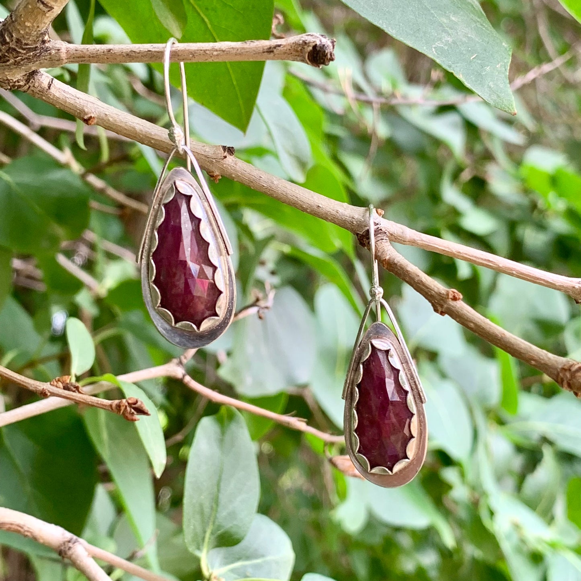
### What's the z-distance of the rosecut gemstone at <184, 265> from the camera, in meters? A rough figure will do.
0.13 meters

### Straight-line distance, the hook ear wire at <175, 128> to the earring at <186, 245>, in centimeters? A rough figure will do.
2 centimeters

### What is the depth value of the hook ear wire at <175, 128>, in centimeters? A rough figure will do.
13 centimeters

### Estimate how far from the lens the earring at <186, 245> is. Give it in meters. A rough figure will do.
0.13 meters

